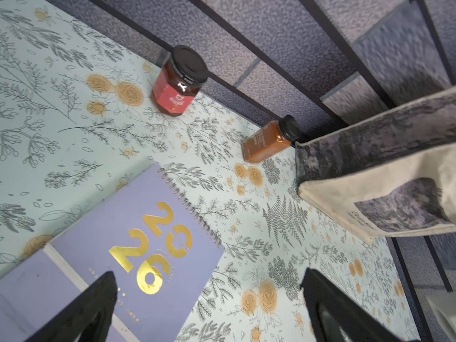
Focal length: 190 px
To line the gripper up with the spice jar at <183, 73>, it needs to move 1.2 in left.
Depth-wise, along the approach, the spice jar at <183, 73> lies in front of the fingers by 8.2 in.
In the tool frame, the spice jar at <183, 73>'s up/down displacement from the approach line is 3.2 in up.
